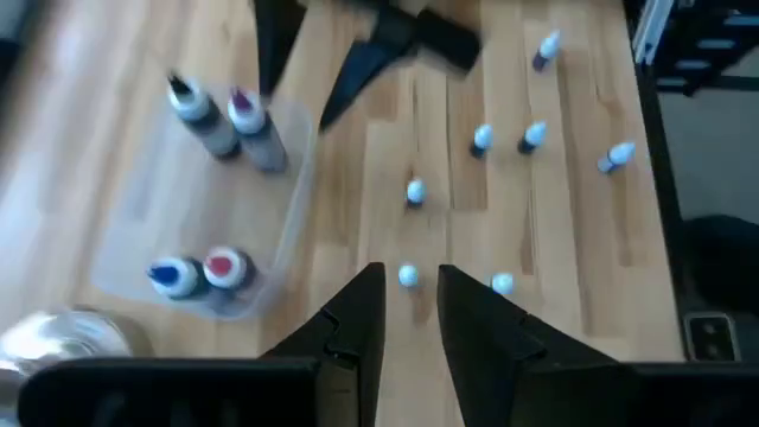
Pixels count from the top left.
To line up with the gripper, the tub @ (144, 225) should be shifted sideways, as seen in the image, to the right.
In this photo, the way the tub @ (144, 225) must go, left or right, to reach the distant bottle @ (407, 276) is right.
